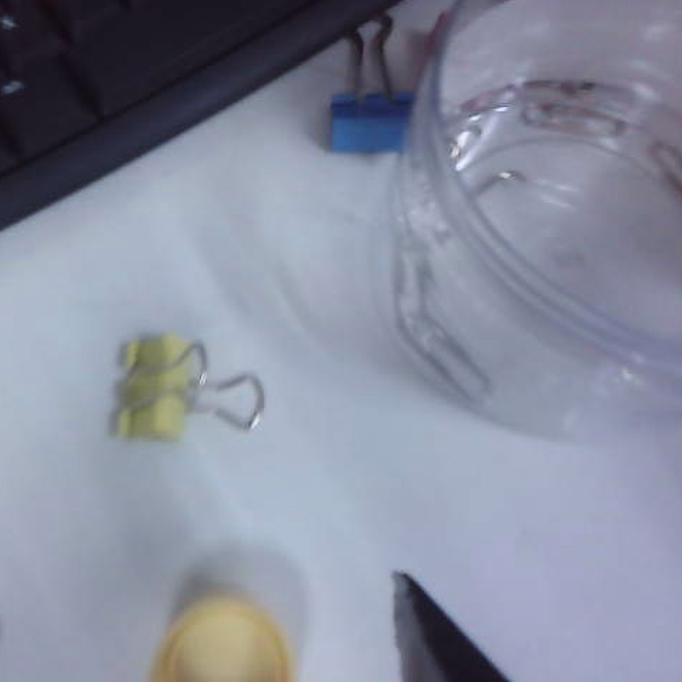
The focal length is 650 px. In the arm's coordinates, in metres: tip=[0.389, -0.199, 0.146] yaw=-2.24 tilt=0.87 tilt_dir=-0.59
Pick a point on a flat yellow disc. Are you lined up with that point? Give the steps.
Flat yellow disc: pixel (223, 648)
Spot straight below the gripper: (234, 597)
Gap right in the image ~ -0.003 m
Gap up in the image ~ -0.011 m
Image right, in the arm's axes = (cos(yaw), sin(yaw)) = (cos(-2.24), sin(-2.24)) = (-0.620, -0.784)
Image up, in the arm's axes = (-sin(yaw), cos(yaw)) = (0.784, -0.620)
Move = gap right * image right + gap up * image up = -0.003 * (-0.620, -0.784) + (-0.011) * (0.784, -0.620) = (-0.007, 0.009) m
Target = tip + move = (0.389, -0.199) + (-0.007, 0.009) = (0.382, -0.190) m
Length of the move = sqrt((-0.007)**2 + 0.009**2) = 0.011 m
Lined up (within 0.02 m)? 0.011 < 0.02, so yes
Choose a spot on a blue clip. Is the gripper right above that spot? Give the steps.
Blue clip: pixel (367, 120)
Spot straight below the gripper: (234, 597)
Gap right in the image ~ 0.035 m
Gap up in the image ~ 0.128 m
Image right, in the arm's axes = (cos(yaw), sin(yaw)) = (cos(-2.24), sin(-2.24)) = (-0.620, -0.784)
Image up, in the arm's axes = (-sin(yaw), cos(yaw)) = (0.784, -0.620)
Move = gap right * image right + gap up * image up = 0.035 * (-0.620, -0.784) + 0.128 * (0.784, -0.620) = (0.079, -0.107) m
Target = tip + move = (0.389, -0.199) + (0.079, -0.107) = (0.468, -0.306) m
Length of the move = sqrt(0.079**2 + (-0.107)**2) = 0.133 m
Lined up (within 0.02 m)? 0.133 >= 0.02, so no
